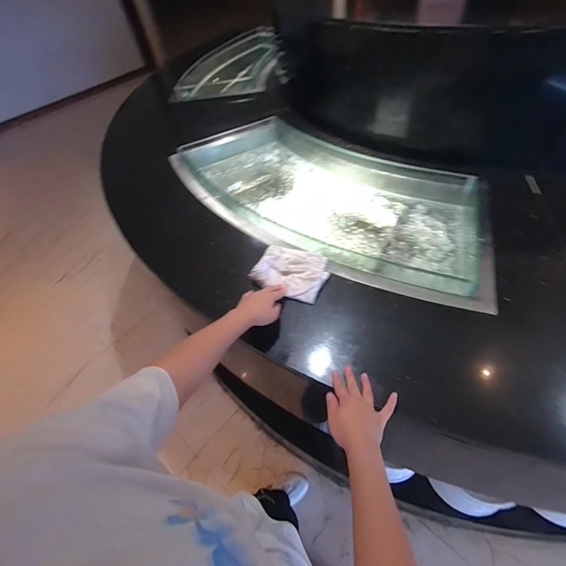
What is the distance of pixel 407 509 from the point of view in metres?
1.211

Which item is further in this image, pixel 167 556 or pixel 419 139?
pixel 419 139

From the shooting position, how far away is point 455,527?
1.142 m

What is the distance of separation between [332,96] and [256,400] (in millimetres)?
1312

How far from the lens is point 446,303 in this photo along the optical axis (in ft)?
2.196

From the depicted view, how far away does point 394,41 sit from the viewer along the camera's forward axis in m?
0.934

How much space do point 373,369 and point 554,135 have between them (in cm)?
81.5

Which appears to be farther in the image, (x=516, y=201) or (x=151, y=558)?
(x=516, y=201)

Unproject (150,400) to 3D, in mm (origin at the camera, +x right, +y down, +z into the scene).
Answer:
(-146, 129, 361)

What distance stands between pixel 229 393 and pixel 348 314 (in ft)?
3.464

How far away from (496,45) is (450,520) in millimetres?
1520

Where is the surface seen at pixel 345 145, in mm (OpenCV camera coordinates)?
(236, -517, 1174)

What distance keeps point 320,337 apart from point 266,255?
239 millimetres

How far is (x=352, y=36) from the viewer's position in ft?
3.288

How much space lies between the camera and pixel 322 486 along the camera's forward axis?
126.7cm

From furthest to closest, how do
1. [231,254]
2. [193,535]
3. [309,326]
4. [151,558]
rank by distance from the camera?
1. [231,254]
2. [309,326]
3. [193,535]
4. [151,558]

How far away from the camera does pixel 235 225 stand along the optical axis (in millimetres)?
890

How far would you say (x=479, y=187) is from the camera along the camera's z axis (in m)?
0.862

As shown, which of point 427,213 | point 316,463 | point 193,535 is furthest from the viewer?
point 316,463

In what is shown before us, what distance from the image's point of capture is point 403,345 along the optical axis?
0.614 metres

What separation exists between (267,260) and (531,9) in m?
1.148

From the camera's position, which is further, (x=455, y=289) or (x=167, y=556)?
(x=455, y=289)

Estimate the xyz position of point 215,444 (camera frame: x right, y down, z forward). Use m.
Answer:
(-0.292, 0.699, 1.410)
